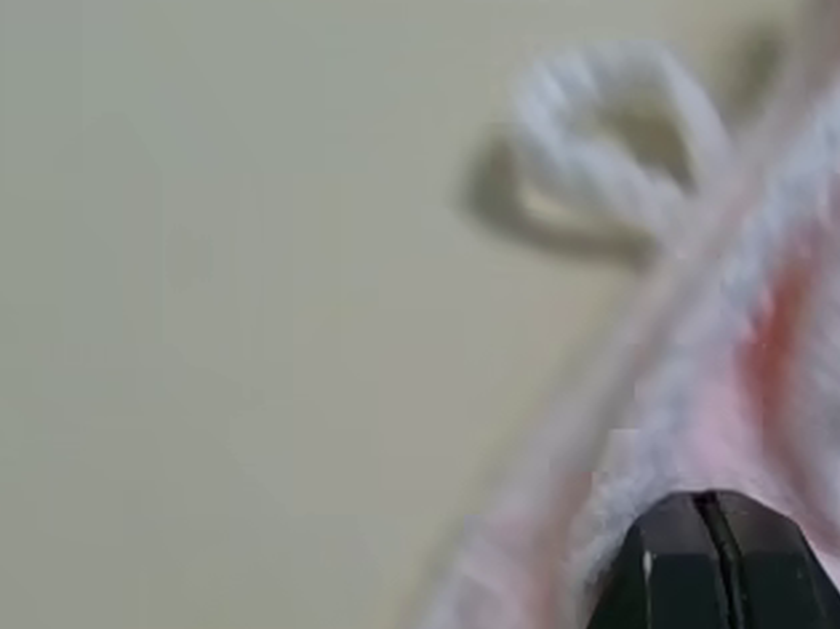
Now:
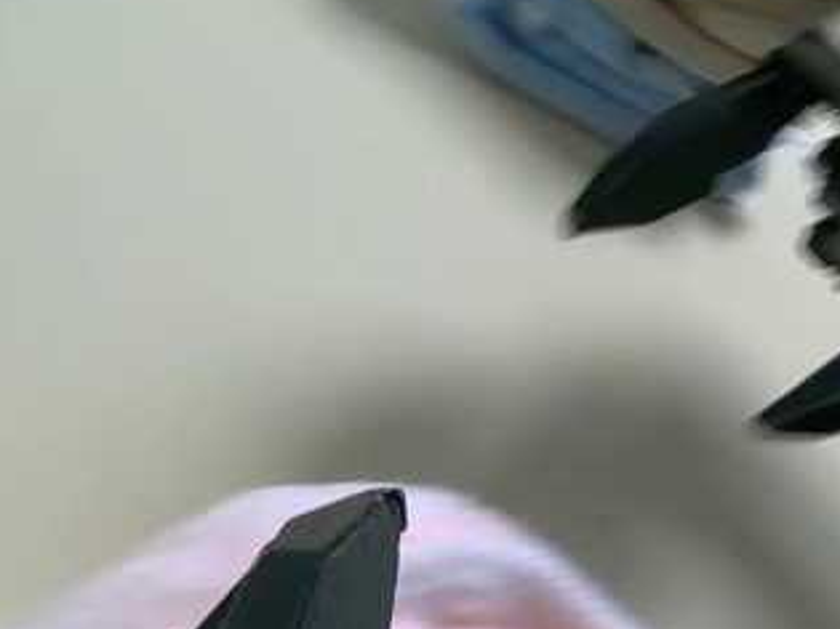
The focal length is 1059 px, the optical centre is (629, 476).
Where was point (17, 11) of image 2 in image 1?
out of view
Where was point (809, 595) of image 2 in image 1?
out of view
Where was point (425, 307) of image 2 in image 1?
out of view
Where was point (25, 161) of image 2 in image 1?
out of view
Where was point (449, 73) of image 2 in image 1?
out of view
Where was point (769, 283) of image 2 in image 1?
out of view
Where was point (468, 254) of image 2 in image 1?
out of view
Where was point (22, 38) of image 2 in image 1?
out of view
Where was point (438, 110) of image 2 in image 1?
out of view
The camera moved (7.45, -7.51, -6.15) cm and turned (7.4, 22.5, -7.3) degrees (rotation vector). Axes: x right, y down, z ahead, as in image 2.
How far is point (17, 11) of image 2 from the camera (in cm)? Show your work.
Match in image 1: out of view, so can't triangulate
Depth ≈ 32.0 cm
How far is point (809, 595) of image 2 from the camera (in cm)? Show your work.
Match in image 1: out of view, so can't triangulate
Depth ≈ 35.1 cm
